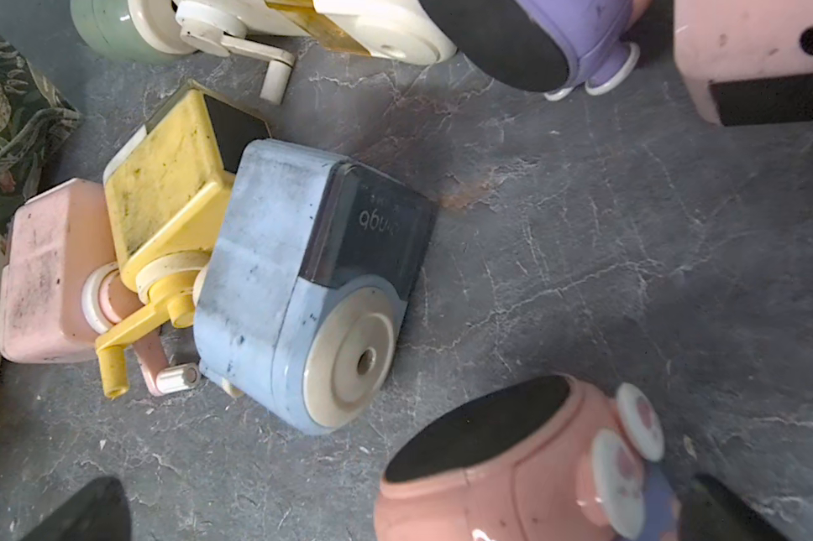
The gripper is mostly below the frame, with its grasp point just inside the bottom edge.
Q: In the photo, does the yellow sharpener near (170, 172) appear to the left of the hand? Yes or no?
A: Yes
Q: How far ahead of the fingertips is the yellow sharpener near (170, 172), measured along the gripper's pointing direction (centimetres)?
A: 17.1 centimetres
